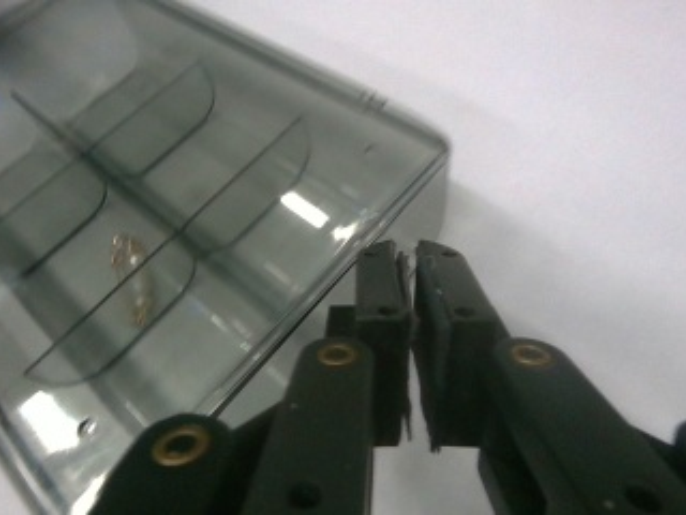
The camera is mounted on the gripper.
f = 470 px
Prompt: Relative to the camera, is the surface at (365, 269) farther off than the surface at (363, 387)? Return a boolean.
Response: true

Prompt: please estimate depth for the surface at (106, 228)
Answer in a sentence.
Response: Its depth is about 18.8 centimetres.

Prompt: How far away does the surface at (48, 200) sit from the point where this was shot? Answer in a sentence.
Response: That's 19.9 centimetres.

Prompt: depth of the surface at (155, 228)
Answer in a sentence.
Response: The depth is 18.4 centimetres.

